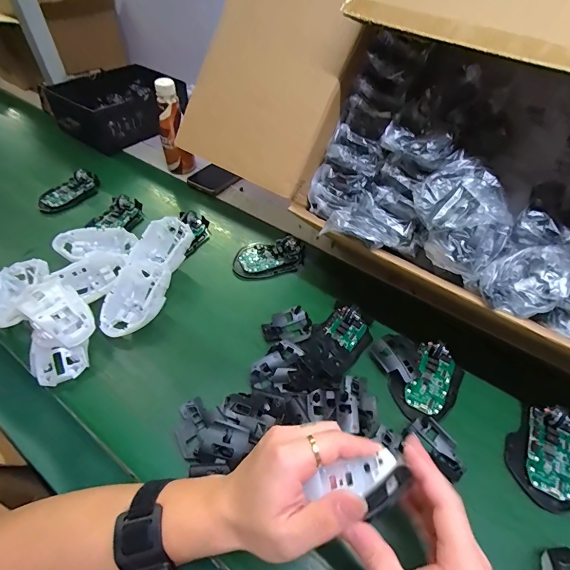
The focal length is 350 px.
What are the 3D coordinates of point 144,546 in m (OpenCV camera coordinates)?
(-0.105, 0.195, 0.262)

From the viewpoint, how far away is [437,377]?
0.428 metres

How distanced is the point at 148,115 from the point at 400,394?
0.739 m

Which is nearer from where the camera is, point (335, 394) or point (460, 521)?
point (460, 521)

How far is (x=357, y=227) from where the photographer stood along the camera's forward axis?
385 mm

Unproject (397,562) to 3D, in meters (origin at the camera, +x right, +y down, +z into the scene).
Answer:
(0.080, 0.198, 0.250)

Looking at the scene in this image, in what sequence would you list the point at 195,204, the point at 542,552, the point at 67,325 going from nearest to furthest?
the point at 542,552 → the point at 67,325 → the point at 195,204

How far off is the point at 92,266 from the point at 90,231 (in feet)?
0.262

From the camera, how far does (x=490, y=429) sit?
1.304ft

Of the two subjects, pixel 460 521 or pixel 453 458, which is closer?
pixel 460 521

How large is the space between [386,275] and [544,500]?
0.325 m

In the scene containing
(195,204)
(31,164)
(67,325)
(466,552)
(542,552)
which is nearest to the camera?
(466,552)

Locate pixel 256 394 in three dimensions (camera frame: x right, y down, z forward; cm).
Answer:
(-3.2, 12.2, 39.2)

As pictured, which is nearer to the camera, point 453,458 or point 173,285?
point 453,458

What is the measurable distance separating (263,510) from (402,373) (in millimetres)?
239

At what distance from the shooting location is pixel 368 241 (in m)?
0.384

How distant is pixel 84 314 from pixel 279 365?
25.3 cm

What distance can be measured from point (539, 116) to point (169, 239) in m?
0.503

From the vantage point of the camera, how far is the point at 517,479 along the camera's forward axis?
0.363m

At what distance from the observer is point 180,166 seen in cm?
69.2

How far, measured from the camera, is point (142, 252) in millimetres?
532

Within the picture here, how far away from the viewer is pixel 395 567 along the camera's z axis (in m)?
0.248

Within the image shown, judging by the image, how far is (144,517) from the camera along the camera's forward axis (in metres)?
0.273
